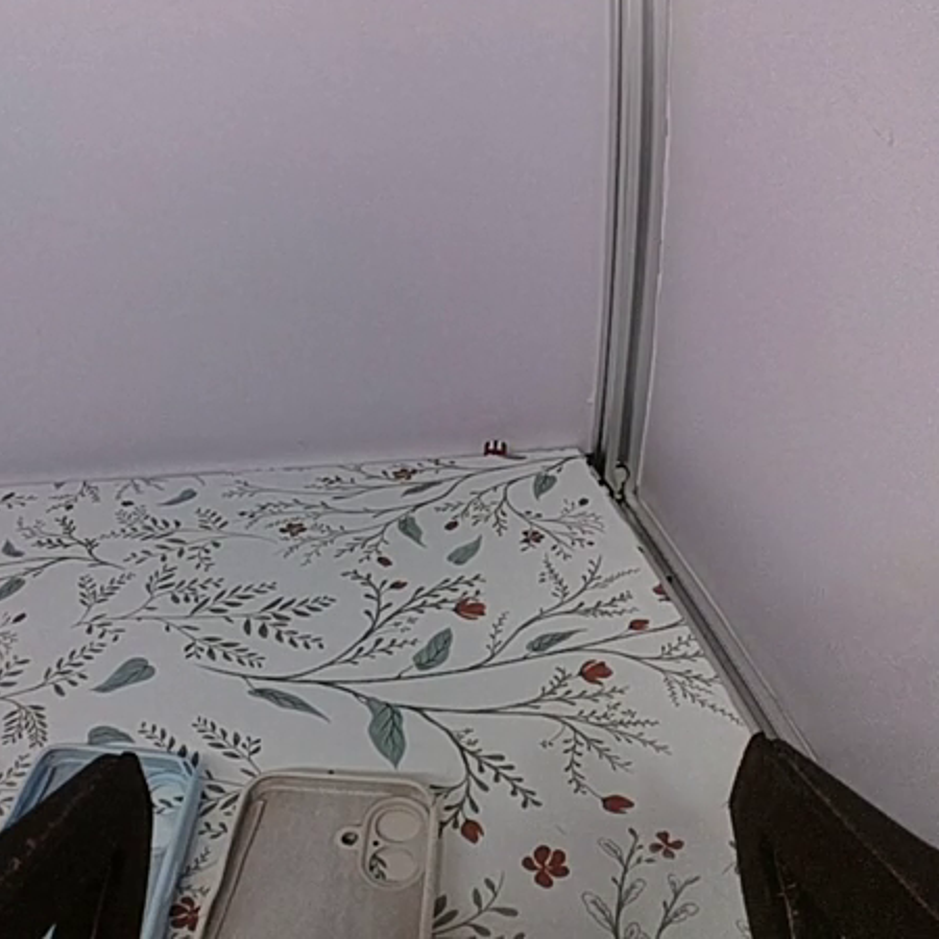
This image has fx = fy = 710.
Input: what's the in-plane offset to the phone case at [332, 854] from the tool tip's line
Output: 3.6 centimetres left, 14.4 centimetres down
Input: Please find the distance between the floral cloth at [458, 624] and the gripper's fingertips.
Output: 25.2 centimetres
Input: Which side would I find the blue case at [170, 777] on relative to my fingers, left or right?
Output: left
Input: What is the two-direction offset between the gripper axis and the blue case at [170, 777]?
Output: 10.6 centimetres left, 14.4 centimetres down
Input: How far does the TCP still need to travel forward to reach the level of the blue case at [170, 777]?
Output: 10.6 centimetres
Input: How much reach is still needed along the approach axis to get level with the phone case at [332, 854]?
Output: 7.6 centimetres
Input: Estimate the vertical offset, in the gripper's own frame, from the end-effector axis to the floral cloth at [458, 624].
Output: 14.2 centimetres down
